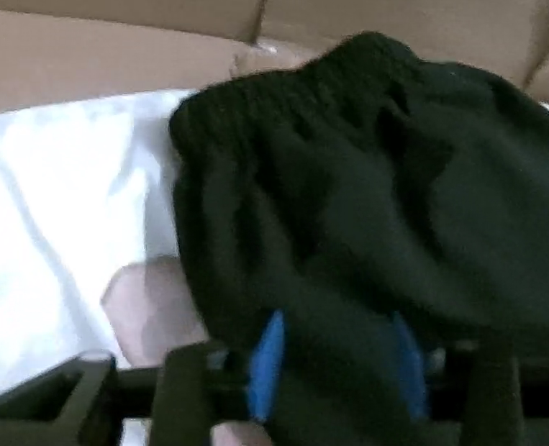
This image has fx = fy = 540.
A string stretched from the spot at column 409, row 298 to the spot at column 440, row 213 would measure 5.1 centimeters.
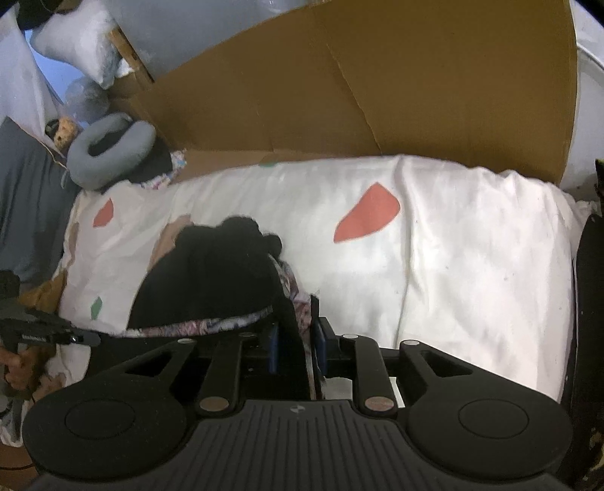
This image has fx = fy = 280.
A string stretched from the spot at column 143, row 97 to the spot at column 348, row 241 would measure 66.1 centimeters.
